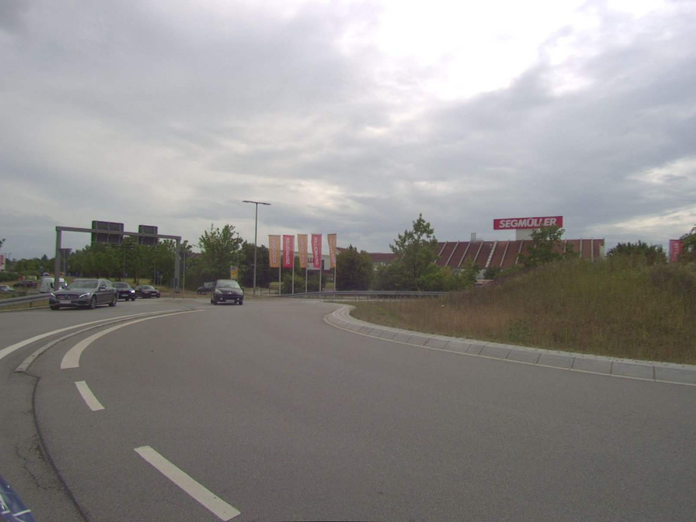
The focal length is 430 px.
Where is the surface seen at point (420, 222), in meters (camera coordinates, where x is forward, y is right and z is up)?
(50.08, 8.28, 4.35)

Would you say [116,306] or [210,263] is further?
[210,263]

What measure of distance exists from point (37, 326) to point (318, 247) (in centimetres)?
4059

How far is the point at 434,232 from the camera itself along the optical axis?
49.8 meters

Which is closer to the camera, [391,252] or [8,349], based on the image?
[8,349]

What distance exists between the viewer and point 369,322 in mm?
14026

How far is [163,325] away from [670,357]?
1337 centimetres

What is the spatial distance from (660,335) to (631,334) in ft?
1.84

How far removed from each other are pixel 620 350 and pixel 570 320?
3435mm

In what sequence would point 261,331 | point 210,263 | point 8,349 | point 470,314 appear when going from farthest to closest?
point 210,263 → point 470,314 → point 261,331 → point 8,349

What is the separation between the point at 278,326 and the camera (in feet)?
44.0

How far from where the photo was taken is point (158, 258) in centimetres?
7372

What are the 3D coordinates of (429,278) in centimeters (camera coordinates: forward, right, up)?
(4816, 887, -185)

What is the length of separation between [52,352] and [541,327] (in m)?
11.9

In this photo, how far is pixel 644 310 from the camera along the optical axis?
11.3 meters

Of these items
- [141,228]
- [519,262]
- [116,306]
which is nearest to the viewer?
[116,306]

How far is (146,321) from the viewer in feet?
50.3

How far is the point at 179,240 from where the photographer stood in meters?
48.3

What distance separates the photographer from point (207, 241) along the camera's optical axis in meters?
66.7

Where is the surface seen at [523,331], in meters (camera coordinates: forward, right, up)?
(12.24, 4.86, -1.91)

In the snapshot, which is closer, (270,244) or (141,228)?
(141,228)

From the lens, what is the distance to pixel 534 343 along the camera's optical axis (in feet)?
36.1

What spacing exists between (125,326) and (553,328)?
1265cm
